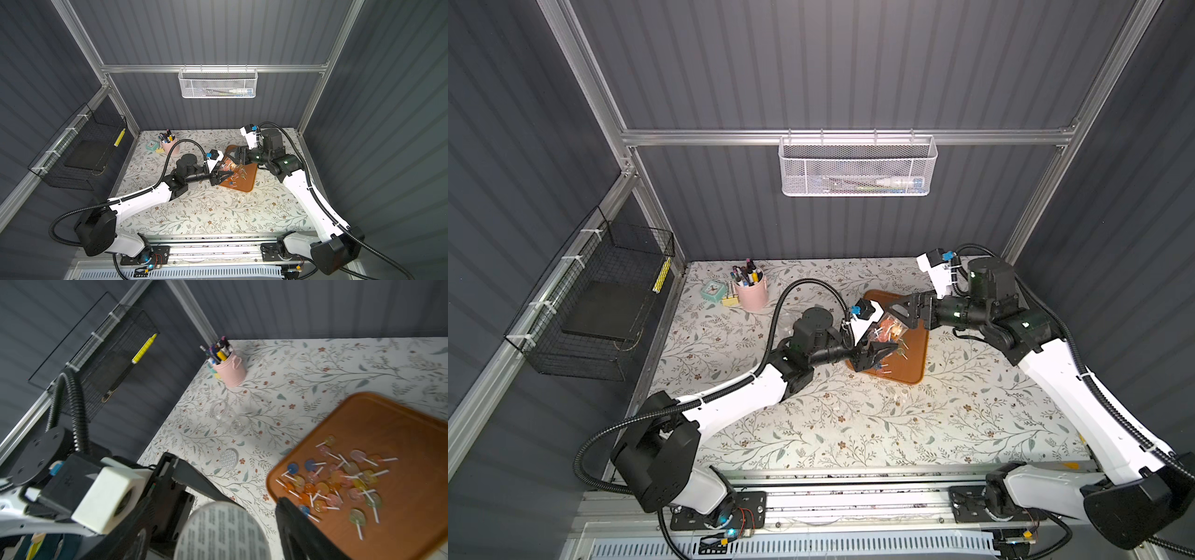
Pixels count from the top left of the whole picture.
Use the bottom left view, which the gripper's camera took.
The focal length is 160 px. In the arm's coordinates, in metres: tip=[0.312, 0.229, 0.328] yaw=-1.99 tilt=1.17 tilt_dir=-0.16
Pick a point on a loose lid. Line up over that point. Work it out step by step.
Loose lid: at (229, 458)
Where the gripper would land: (218, 506)
Offset right in the image ≈ -0.144 m (measured in the arm's xy plane; from this camera angle, the point appears right of the landing spot)
Offset up in the image ≈ 0.169 m
Image right, in the arm's axes = (cos(yaw), sin(yaw)) = (cos(-1.99), sin(-1.99)) = (-0.407, -0.913)
Image up, in the arm's axes = (-sin(yaw), cos(yaw)) = (0.913, -0.407)
Move = offset right · image right + offset up · image up = -0.144 · (-0.407, -0.913) + 0.169 · (0.913, -0.407) = (0.213, 0.063) m
Target = tip + move = (0.312, 0.229) + (0.213, 0.063) = (0.525, 0.292) m
Length of the move = √(0.213² + 0.063²) = 0.222 m
Already lined up (within 0.02 m)? 0.222 ≥ 0.02, so no
